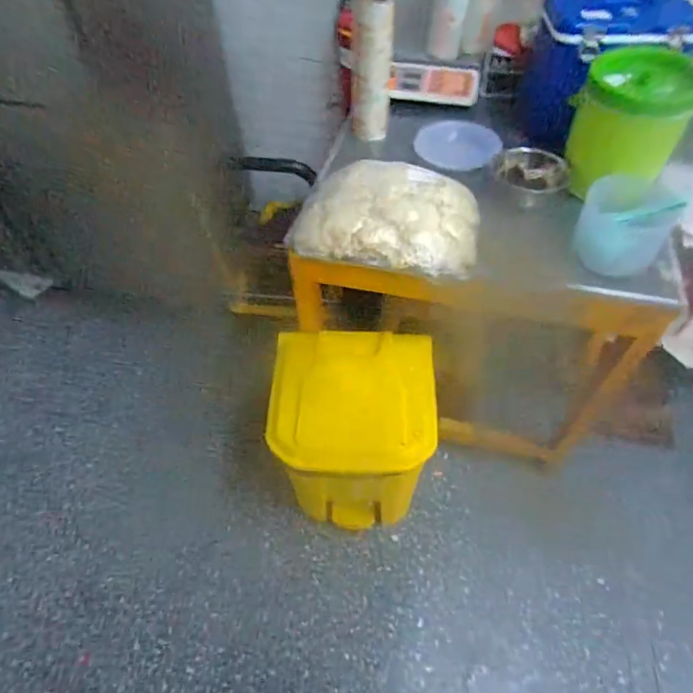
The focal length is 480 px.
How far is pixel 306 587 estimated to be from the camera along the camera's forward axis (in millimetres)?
1385

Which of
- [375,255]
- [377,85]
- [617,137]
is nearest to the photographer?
[375,255]

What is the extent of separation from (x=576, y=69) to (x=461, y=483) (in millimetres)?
1198

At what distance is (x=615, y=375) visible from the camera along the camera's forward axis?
1174 millimetres

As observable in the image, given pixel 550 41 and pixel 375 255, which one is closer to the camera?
pixel 375 255

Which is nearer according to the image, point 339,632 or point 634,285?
point 634,285

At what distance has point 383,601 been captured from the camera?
4.458 feet

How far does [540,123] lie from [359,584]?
54.89 inches

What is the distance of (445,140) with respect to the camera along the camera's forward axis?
1281mm

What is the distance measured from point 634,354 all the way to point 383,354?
0.596 meters

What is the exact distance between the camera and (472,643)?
1.268 m

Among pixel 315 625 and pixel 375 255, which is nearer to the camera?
pixel 375 255

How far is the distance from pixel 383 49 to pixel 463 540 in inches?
52.83

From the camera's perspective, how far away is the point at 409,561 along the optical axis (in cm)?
139.7

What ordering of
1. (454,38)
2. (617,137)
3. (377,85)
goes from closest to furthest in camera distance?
(617,137)
(377,85)
(454,38)

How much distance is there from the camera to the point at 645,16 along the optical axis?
1.158 metres

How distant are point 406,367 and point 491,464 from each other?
21.40 inches

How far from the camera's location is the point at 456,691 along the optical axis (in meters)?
1.226

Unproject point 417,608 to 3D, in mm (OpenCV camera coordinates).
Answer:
(199, 734, 1337)

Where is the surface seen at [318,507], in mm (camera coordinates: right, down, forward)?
(-86, 496, 1471)

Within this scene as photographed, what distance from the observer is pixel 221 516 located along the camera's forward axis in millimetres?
1469

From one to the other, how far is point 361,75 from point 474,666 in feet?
5.099

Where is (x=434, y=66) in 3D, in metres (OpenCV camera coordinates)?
(0.266, -0.845, 1.444)
